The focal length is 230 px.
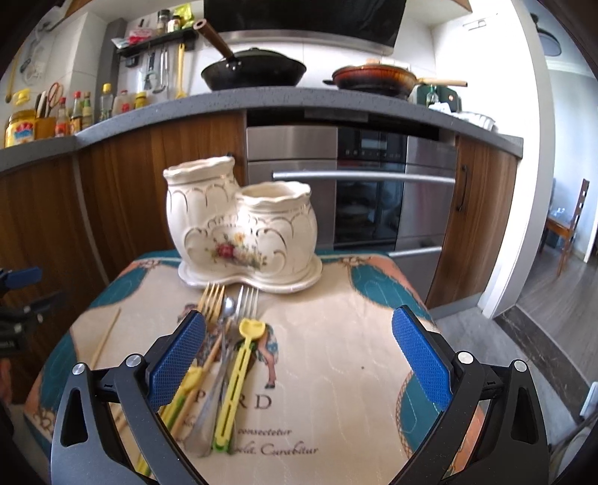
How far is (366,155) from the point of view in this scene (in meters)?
0.496

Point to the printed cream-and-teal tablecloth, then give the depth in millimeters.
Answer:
(336, 373), 165 millimeters

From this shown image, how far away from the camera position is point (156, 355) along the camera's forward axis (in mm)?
68

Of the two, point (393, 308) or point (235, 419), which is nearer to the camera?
point (235, 419)

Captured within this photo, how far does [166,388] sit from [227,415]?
9.2 cm

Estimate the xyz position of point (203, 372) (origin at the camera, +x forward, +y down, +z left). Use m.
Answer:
(0.161, 0.107, 0.081)

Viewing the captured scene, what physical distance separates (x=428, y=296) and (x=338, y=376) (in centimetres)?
74.3

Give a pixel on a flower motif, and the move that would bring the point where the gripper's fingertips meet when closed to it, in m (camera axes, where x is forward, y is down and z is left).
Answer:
(227,250), offset (0.106, -0.032, 0.077)

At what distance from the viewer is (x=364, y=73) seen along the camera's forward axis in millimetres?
571

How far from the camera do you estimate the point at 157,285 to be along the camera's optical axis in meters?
0.271

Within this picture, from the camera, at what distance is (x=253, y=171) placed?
47.1 cm

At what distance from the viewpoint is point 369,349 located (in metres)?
0.186

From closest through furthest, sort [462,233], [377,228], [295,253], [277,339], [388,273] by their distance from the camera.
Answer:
[277,339] → [295,253] → [388,273] → [377,228] → [462,233]

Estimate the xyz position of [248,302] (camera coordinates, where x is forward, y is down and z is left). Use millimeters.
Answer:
(251, 64, 58)

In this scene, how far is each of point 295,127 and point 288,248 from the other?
338 mm

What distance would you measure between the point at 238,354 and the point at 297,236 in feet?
0.409

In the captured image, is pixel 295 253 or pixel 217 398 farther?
pixel 295 253

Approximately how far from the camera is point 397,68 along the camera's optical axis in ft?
1.757

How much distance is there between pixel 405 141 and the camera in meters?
0.493
